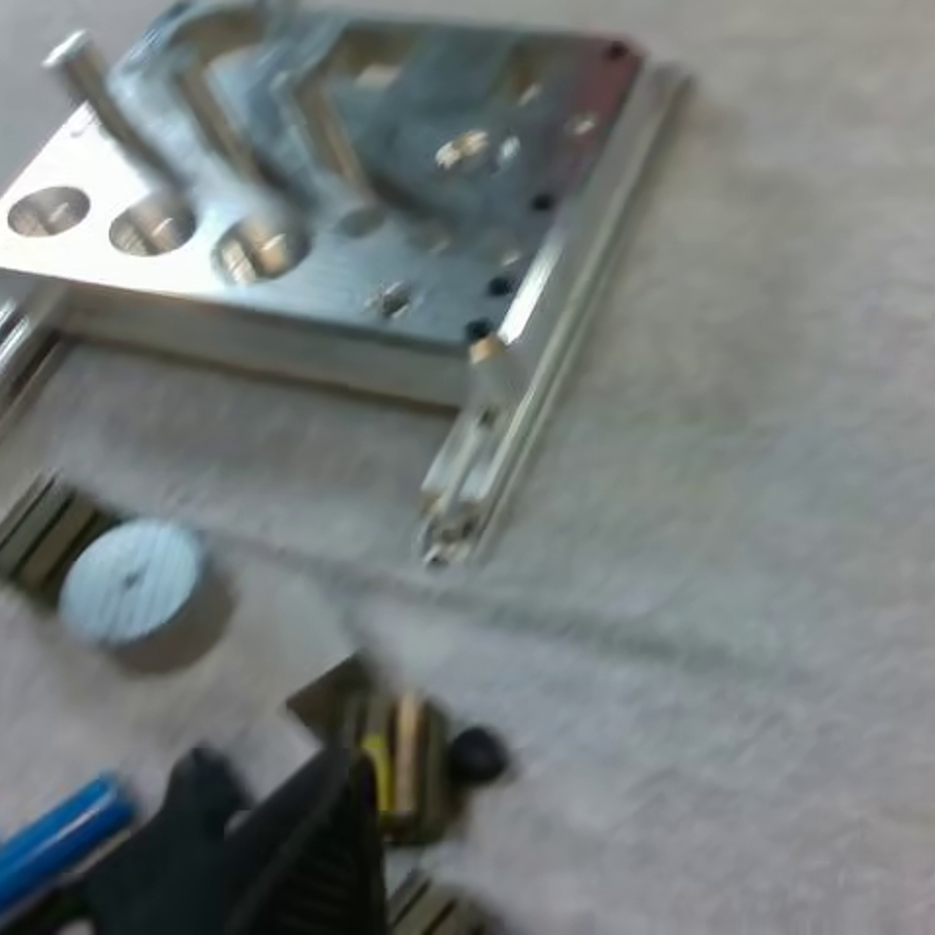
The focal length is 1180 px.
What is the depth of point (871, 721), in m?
0.39
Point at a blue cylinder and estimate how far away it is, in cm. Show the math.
Location: (49, 846)
Edge pixels: (29, 827), (60, 872)
Size in the image = √((60 - 29)² + (872 - 827)²) = 55 px
Actual size ≈ 1.8 cm
Distance from the camera = focal length · actual size / size in the image = 1180 · 1.8 / 55 = 38.6 cm
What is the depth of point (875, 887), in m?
0.36
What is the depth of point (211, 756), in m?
0.40
